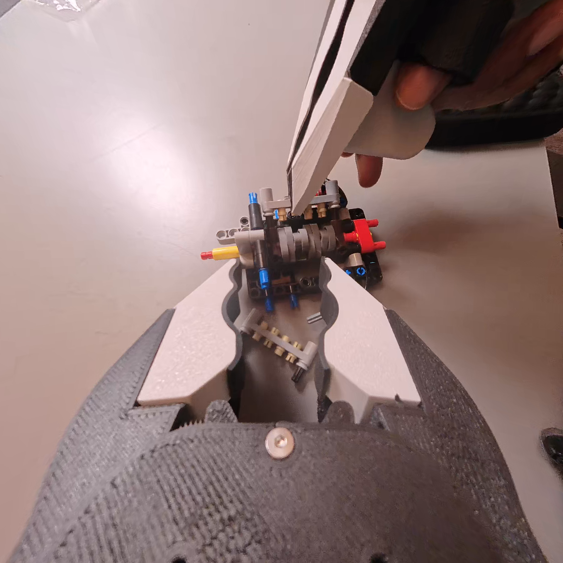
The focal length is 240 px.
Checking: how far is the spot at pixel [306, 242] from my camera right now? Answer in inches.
Around 5.4 in.
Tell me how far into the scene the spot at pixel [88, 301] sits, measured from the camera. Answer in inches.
Around 6.0 in.
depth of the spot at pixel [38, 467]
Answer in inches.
Around 4.8 in.
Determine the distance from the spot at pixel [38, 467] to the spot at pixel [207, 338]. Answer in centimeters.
Around 13.3 cm.
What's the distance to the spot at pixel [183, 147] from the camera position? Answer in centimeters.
Around 20.0 cm.
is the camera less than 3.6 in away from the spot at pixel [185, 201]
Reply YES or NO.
NO.
